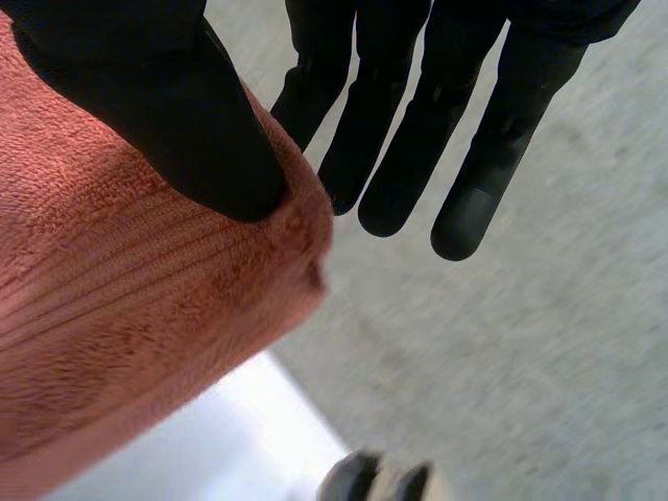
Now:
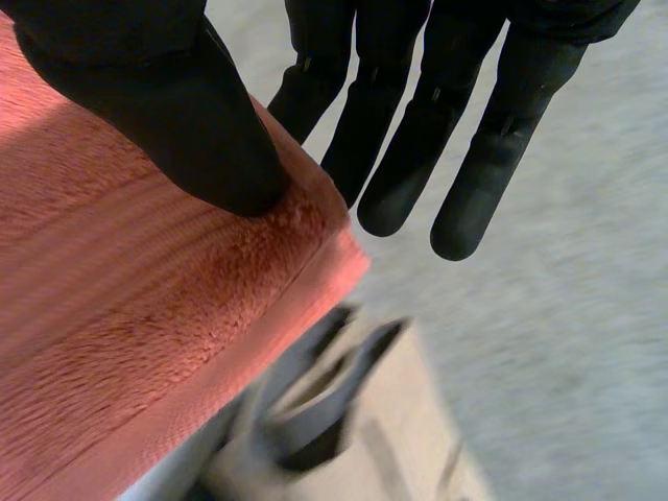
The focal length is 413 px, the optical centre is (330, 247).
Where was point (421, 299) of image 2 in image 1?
[432, 417]
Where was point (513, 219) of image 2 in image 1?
[500, 328]
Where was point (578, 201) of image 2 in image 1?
[554, 304]
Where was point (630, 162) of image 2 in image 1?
[588, 264]
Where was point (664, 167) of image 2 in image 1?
[616, 265]
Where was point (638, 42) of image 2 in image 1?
[562, 170]
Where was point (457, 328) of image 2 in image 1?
[474, 442]
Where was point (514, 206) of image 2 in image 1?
[498, 316]
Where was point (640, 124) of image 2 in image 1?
[585, 233]
